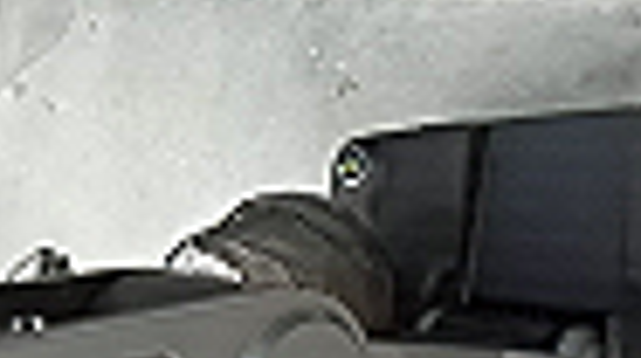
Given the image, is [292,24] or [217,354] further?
[292,24]

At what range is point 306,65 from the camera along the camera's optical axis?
1397 millimetres

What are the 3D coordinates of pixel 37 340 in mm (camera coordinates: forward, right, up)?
(276, -125, -71)

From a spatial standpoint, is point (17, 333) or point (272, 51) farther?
point (272, 51)

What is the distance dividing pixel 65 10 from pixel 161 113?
0.935m

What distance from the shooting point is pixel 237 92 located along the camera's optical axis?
5.092 ft

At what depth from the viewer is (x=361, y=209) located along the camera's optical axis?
901 millimetres

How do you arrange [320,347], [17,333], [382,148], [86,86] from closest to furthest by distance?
[17,333] < [320,347] < [382,148] < [86,86]

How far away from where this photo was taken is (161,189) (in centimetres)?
172.3

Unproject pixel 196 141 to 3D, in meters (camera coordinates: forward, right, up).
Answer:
(1.643, -0.331, 0.102)

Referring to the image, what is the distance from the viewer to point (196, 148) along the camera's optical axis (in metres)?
1.639

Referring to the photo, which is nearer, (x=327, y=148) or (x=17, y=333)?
(x=17, y=333)

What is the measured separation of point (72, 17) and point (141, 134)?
2.630ft

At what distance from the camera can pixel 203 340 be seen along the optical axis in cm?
31.7

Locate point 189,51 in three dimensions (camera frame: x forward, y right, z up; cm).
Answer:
(173.0, -37.2, 36.3)

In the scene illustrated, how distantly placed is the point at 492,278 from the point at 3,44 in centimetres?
273.4

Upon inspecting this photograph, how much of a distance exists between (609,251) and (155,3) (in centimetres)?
160.9

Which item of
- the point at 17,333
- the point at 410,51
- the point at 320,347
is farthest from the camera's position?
the point at 410,51

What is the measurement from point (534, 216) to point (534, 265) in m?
0.056

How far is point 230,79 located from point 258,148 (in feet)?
0.756

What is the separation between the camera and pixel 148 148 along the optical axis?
1.801m

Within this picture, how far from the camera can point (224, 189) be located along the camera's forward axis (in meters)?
1.534

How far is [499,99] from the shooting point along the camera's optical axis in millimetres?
1058
